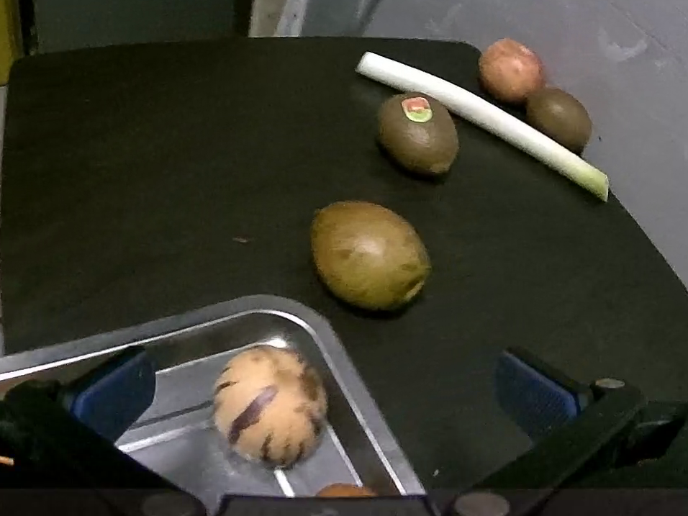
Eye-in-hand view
Splitting the image down the middle and listing items per half, on which half's list, left or right, does the metal tray near (178, 442) not appear? Answer: Right.
If the robot was trying to centre the metal tray near (178, 442), did its aim overshoot to the right? Answer: Yes.
